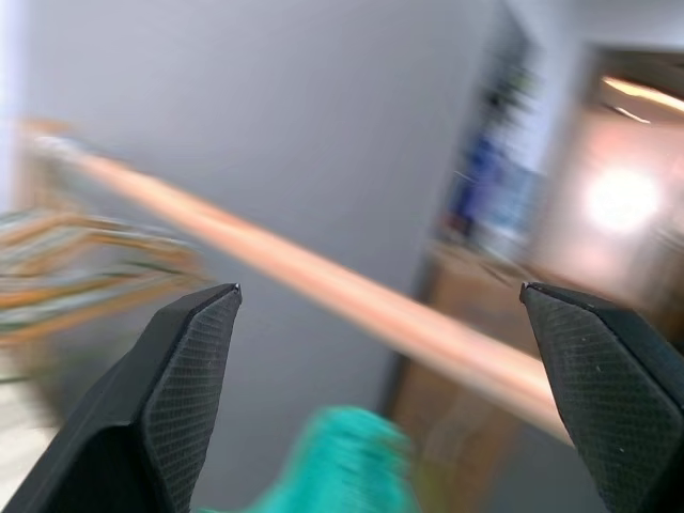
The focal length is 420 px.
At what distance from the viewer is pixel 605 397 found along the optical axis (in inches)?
2.84

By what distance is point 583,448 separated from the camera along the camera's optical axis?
7.8 centimetres

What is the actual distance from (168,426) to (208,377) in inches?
0.70

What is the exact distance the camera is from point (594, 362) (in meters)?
0.08

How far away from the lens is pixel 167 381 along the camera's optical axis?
0.212 feet

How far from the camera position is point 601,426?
7.3cm

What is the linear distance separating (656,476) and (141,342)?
3.25 inches

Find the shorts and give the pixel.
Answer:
[343,460]

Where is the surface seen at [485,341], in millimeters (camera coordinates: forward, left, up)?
(195, -70, -39)

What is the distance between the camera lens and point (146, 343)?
7.1 cm

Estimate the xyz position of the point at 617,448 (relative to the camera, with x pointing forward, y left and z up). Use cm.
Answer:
(6.9, -4.7, -3.2)

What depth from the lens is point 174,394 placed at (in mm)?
67

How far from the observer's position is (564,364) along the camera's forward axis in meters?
0.09

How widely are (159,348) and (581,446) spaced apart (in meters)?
0.08
